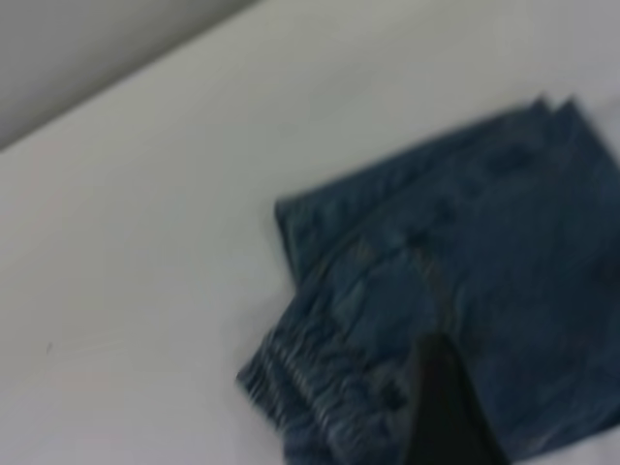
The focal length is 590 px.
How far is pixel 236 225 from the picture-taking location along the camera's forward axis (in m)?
0.446

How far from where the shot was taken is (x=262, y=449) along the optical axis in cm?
38.4

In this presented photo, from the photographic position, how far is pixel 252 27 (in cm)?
50.8

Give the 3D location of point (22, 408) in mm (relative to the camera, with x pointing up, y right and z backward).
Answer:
(-124, -214, -436)

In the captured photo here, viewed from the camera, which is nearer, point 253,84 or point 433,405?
point 433,405

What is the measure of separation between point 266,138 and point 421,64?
0.133 metres

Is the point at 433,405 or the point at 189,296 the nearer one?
the point at 433,405

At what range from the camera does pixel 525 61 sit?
440mm

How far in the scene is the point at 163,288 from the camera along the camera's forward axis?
440mm

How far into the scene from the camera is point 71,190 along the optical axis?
0.490 m

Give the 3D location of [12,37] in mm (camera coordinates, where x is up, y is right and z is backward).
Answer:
(159, -240, -473)

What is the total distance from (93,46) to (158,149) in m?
0.115

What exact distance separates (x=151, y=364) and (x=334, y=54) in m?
0.280

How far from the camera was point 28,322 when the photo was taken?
458mm

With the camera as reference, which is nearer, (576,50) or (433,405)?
(433,405)

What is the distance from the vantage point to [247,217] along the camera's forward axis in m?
0.447

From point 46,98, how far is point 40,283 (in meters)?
0.179

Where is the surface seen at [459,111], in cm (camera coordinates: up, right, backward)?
(9.3, 10.5, -43.8)

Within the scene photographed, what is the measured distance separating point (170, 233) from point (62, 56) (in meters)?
0.192

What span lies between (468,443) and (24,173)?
50.7cm

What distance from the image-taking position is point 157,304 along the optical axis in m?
0.436
